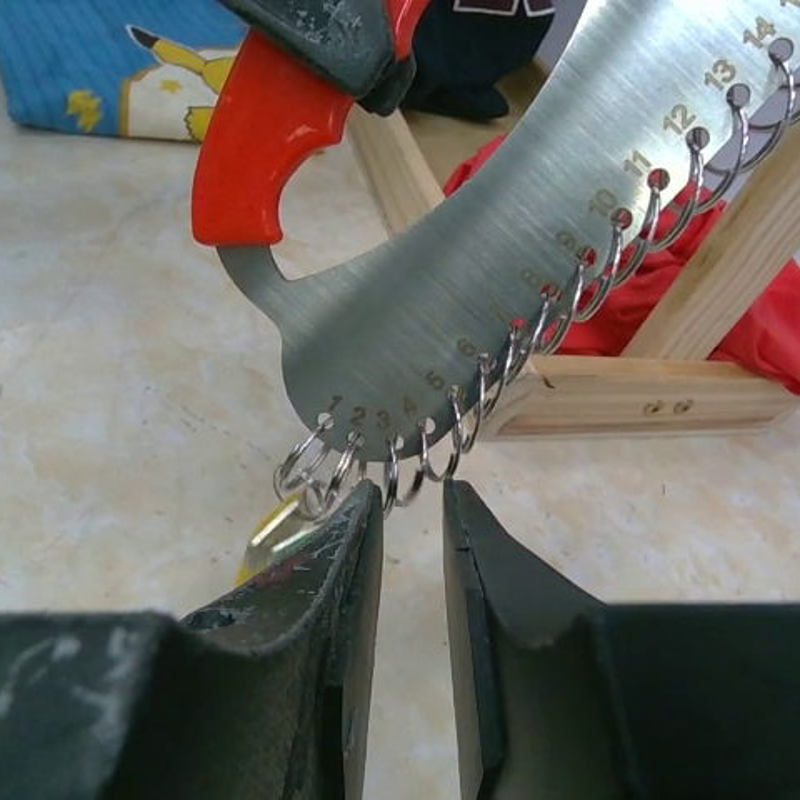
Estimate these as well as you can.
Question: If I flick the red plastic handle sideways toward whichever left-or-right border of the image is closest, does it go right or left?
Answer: Left

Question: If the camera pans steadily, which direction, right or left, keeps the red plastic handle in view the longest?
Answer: Left

